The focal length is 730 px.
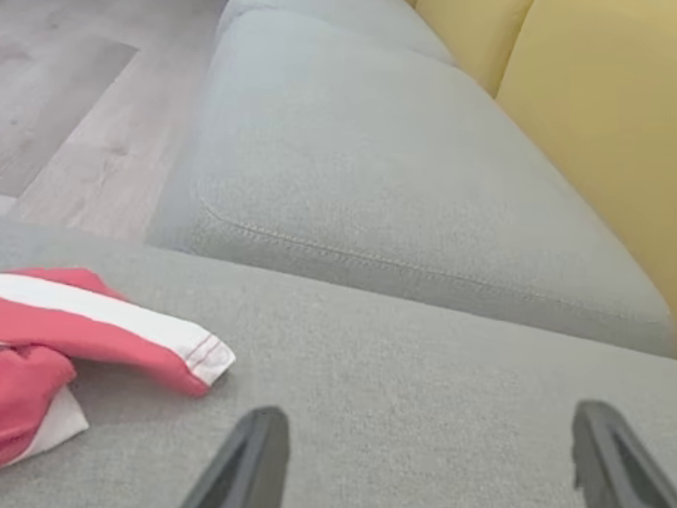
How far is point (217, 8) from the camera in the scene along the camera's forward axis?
3.39m

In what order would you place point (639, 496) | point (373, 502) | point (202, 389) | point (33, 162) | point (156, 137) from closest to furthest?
point (639, 496)
point (373, 502)
point (202, 389)
point (33, 162)
point (156, 137)

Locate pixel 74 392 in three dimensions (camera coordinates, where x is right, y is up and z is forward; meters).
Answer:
(-0.120, -0.064, 0.341)

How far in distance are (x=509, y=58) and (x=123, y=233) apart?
0.98m

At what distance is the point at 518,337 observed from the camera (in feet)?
1.73

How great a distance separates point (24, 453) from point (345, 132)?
2.125 ft

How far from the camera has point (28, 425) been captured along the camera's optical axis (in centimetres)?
29.2

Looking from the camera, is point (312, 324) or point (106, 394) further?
point (312, 324)

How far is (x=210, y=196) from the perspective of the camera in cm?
71.2

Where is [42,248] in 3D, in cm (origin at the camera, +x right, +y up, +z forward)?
(-18.2, 0.1, 47.8)

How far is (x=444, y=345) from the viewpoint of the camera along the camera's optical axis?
0.47m

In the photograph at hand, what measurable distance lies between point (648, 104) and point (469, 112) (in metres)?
0.31

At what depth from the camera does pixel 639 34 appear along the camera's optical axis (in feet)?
3.73

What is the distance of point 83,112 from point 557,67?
1.06m

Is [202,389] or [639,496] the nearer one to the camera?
[639,496]

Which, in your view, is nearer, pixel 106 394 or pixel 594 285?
pixel 106 394

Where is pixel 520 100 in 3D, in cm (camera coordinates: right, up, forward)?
(38.3, 32.0, 155.1)

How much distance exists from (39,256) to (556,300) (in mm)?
481

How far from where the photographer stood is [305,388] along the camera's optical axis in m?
0.39

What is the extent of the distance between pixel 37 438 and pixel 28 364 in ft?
0.10

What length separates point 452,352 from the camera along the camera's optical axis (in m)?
0.47

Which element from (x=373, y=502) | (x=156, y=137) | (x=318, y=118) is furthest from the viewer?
(x=156, y=137)

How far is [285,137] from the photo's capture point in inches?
33.04
